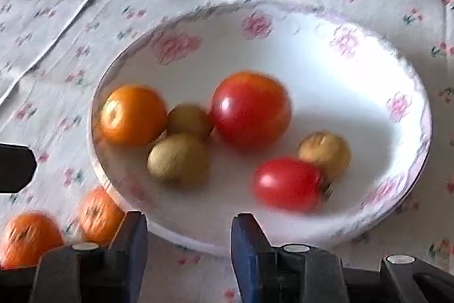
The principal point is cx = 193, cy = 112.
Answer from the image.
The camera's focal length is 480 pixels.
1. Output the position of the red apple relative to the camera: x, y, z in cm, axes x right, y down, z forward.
(3.2, -0.1, 24.1)
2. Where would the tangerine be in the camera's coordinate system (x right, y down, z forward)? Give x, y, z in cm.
(-2.7, 0.1, 24.0)
